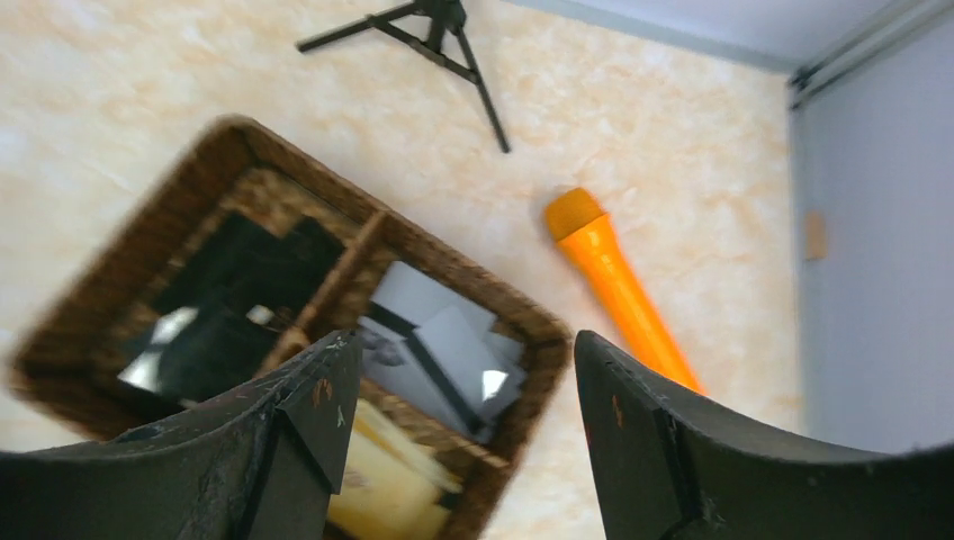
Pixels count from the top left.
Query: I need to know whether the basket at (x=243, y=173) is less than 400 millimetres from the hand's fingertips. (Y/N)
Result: Y.
